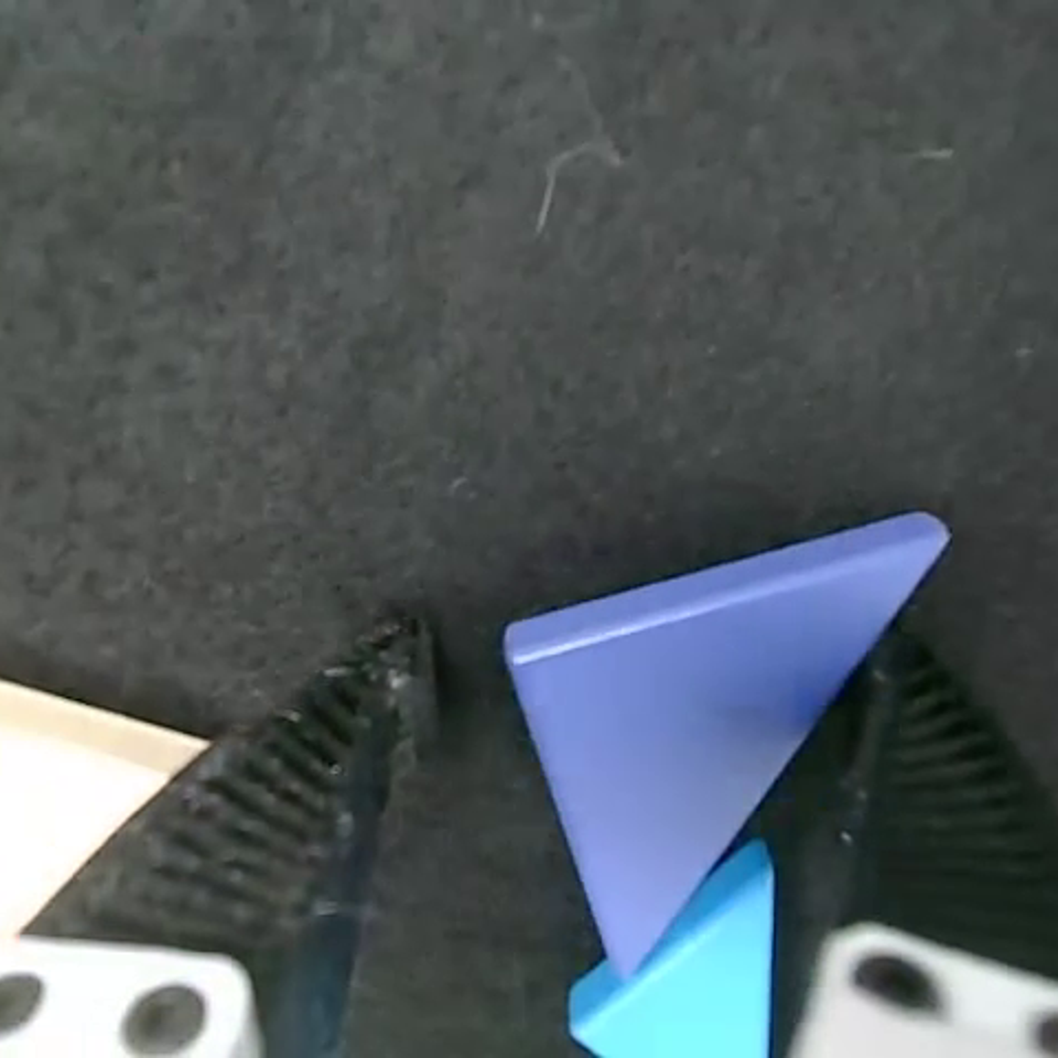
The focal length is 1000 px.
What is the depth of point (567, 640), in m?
0.107
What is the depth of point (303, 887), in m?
0.087
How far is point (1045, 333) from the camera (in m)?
0.105
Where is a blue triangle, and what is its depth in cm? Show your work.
Position in the image: (677, 693)
Endpoints: (585, 604), (792, 755)
Apparent span = sqrt((792 - 585)**2 + (755 - 604)**2) = 256 px
Real span ~ 2.9 cm
Distance from the camera = focal length * real span / apparent span = 1000 * 2.9 / 256 = 11.3 cm
